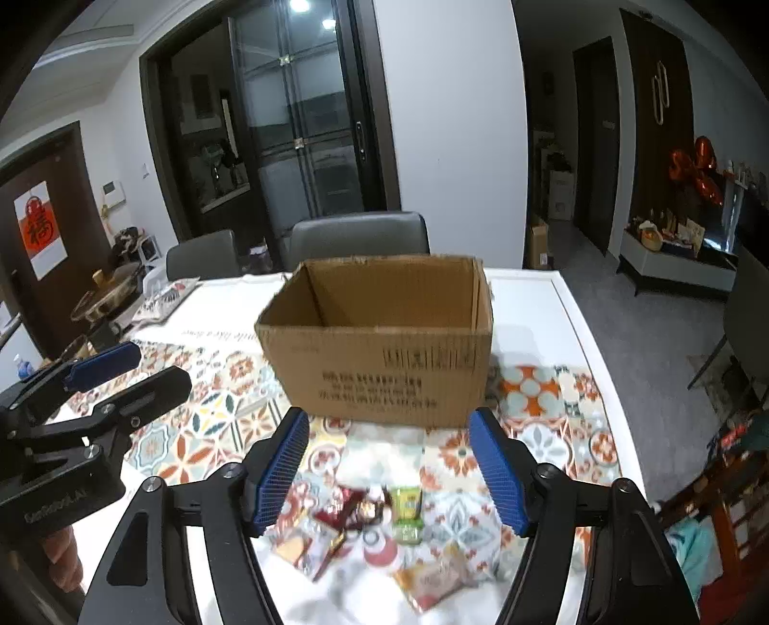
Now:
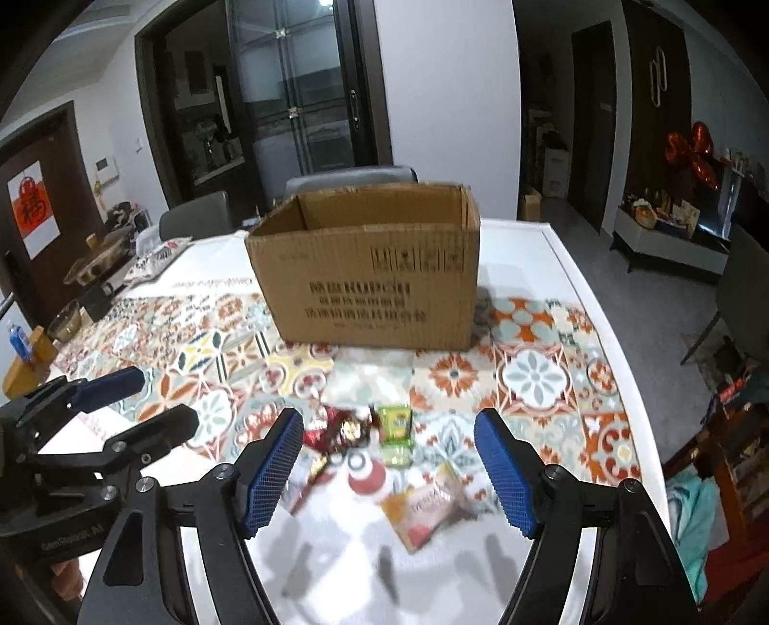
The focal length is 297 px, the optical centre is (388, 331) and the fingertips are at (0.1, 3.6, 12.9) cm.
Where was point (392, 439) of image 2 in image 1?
[403, 519]
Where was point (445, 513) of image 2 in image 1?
[449, 587]
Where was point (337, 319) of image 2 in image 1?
[349, 402]
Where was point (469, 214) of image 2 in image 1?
[480, 294]
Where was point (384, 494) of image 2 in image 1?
[395, 566]
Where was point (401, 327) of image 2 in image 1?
[412, 411]
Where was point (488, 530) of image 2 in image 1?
[487, 595]
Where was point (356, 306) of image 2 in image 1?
[369, 394]
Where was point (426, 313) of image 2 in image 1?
[437, 402]
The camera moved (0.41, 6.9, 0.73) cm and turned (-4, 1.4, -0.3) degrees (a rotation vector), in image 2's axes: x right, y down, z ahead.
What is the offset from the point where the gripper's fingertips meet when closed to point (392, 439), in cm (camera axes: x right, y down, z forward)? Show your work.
Match in image 1: (403, 519)
Lens distortion: too large to triangulate
Depth ≈ 25.0 cm
Right of the camera ≈ 0.3 cm
Down from the camera ≈ 9.5 cm
Offset = (right, down, depth) - fingertips = (0.3, 9.5, 25.0) - (0.1, 3.6, 12.9) = (0.2, 5.9, 12.1) cm
Between the fingers? no
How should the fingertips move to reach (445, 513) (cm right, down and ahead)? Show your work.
Match in image 1: (449, 587)
Lens distortion: too large to triangulate
Depth ≈ 18.5 cm
Right of the camera ≈ 4.1 cm
Down from the camera ≈ 13.3 cm
Offset = (right, down, depth) - fingertips = (4.1, 13.3, 18.5) - (0.1, 3.6, 12.9) = (4.0, 9.7, 5.6) cm
Between the fingers? no
